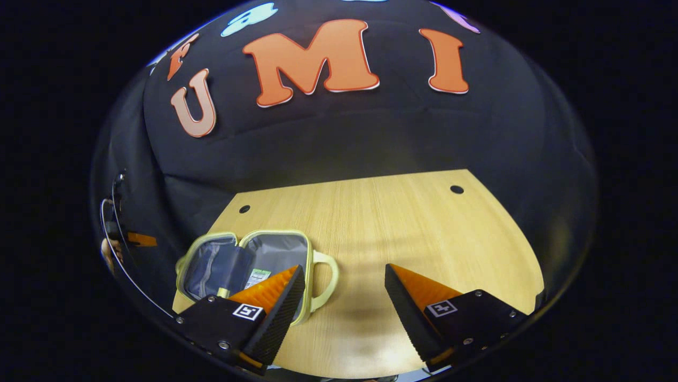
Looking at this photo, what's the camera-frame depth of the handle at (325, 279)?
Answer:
35.4cm
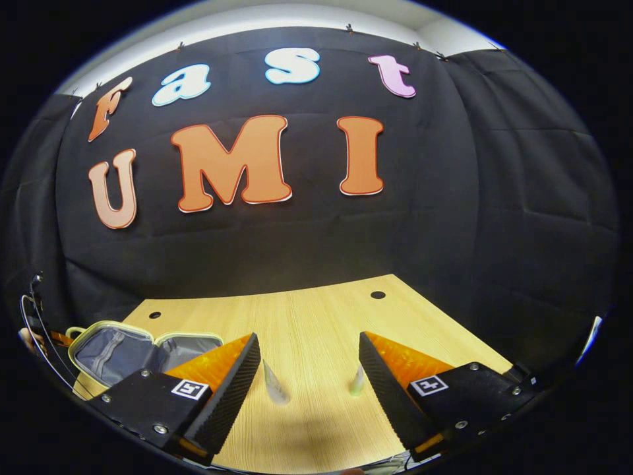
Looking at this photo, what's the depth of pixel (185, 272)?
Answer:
65.1cm
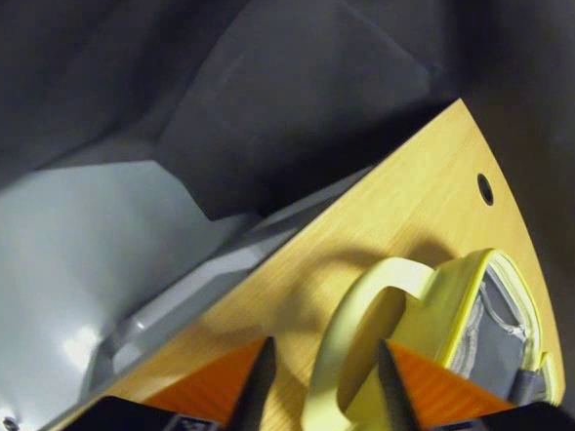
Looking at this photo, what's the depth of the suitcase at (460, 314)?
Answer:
15.7cm
